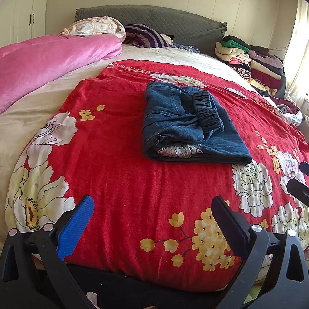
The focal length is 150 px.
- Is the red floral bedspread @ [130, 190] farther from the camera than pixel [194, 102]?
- No.
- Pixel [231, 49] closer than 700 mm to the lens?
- No.
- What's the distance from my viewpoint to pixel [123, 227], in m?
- Approximately 0.145 m.
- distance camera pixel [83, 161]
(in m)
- Approximately 0.180 m.
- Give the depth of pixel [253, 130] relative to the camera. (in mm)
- Approximately 323 mm.
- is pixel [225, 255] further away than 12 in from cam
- No.
